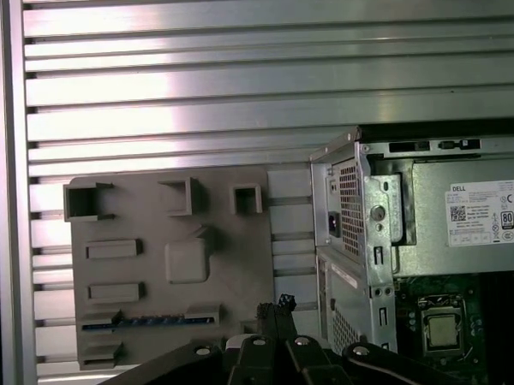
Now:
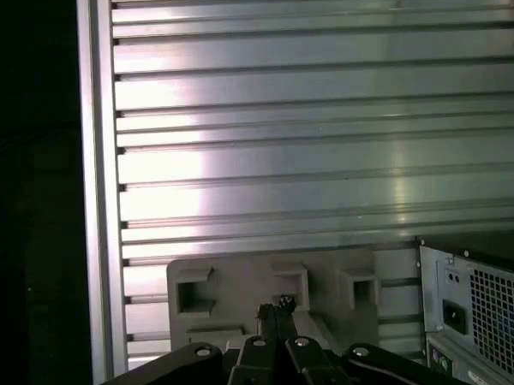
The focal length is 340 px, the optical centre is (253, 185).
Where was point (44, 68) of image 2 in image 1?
hidden
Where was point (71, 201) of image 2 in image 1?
hidden
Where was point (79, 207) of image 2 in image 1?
hidden
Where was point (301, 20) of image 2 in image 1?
[220, 56]
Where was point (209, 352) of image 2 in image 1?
on the gripper
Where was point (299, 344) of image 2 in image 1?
on the gripper
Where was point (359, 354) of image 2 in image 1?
on the gripper
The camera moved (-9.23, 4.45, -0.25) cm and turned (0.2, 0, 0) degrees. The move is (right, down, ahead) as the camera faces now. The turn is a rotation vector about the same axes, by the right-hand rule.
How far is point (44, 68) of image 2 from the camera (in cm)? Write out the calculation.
Match in image 1: hidden, so can't triangulate
Estimated depth ~ 121.3 cm
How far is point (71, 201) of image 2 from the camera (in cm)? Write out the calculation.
Match in image 1: hidden, so can't triangulate
Estimated depth ~ 121.1 cm
